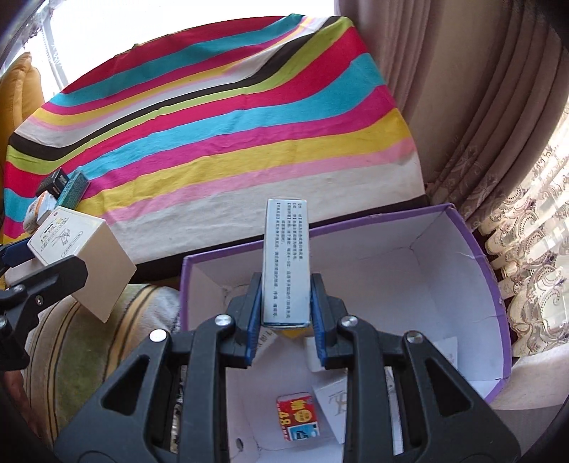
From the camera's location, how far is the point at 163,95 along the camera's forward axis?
391 mm

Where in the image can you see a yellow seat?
(17, 93)

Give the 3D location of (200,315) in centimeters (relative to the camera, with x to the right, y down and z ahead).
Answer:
(-8.1, 8.6, 17.8)

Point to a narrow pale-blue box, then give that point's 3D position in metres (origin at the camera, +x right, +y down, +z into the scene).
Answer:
(285,259), at (-0.001, 0.019, 0.111)

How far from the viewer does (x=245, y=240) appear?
0.644 feet

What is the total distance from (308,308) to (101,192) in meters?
0.316

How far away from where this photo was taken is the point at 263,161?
248 mm

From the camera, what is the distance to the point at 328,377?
211mm

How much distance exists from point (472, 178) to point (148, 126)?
99.7 centimetres

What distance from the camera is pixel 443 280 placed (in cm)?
23.7

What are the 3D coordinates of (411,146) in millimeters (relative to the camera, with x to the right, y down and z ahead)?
(167, -102, 250)

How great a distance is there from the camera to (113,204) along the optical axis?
216 mm

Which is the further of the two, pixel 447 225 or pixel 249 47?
pixel 249 47

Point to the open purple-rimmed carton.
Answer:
(462, 256)

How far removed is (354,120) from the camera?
28.7 cm

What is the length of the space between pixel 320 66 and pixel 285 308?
37.9 cm

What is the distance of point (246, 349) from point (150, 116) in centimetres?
45.0

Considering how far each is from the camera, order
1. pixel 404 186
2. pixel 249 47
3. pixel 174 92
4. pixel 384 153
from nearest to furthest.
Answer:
pixel 404 186, pixel 384 153, pixel 174 92, pixel 249 47

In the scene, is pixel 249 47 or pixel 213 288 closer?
pixel 213 288

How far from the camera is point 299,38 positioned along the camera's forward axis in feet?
1.031
